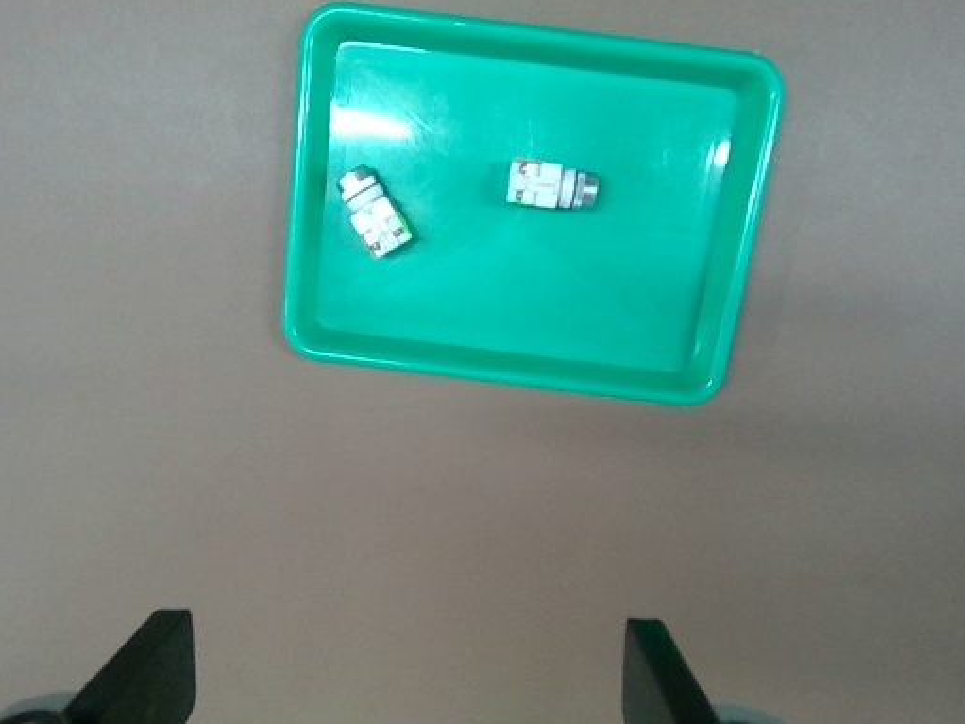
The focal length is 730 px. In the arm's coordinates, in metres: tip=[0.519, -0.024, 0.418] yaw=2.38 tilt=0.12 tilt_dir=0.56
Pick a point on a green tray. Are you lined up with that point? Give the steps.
Green tray: at (610, 299)
Where the gripper would land: (457, 357)
Error right in the image ≈ 0.119 m
Error up in the image ≈ 0.042 m
Image right, in the arm's axes = (cos(yaw), sin(yaw)) = (cos(2.38), sin(2.38)) = (-0.724, 0.690)
Image up, in the arm's axes = (-sin(yaw), cos(yaw)) = (-0.690, -0.724)
Move = error right · image right + error up · image up = 0.119 · (-0.724, 0.690) + 0.042 · (-0.690, -0.724) = (-0.115, 0.052) m
Goal = tip + move = (0.519, -0.024) + (-0.115, 0.052) = (0.404, 0.028) m
Length of the move = √((-0.115)² + 0.052²) = 0.126 m
Lined up (within 0.02 m)? 0.126 ≥ 0.02, so no
